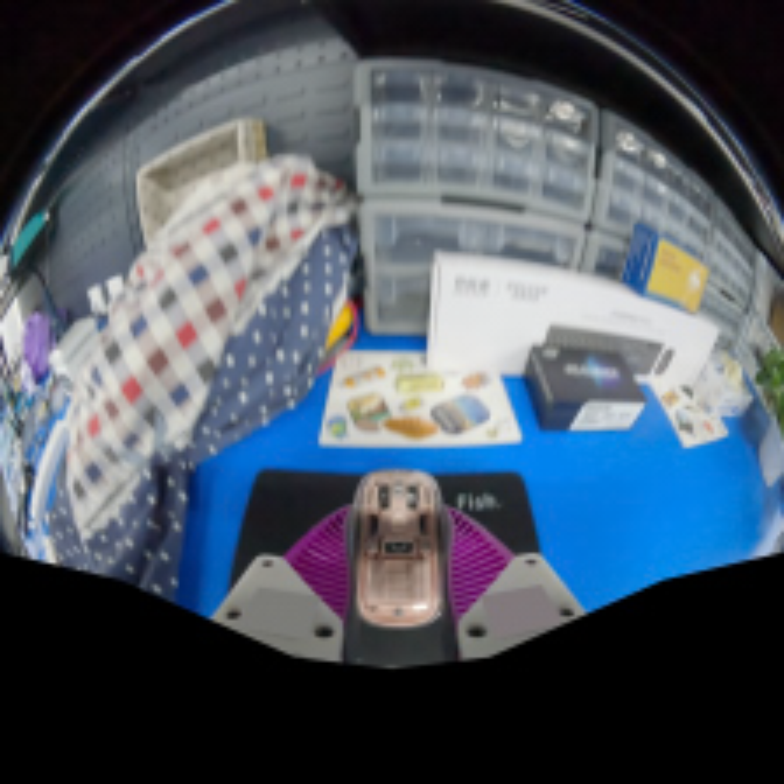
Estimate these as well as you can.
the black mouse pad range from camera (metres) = 0.251
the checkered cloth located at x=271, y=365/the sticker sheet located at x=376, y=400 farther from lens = sticker sheet
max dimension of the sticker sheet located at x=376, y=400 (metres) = 0.208
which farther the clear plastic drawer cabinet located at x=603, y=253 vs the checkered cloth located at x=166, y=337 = clear plastic drawer cabinet
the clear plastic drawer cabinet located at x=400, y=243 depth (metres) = 0.338
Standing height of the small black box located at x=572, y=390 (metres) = 0.056
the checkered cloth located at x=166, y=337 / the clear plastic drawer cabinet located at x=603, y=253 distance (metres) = 0.508
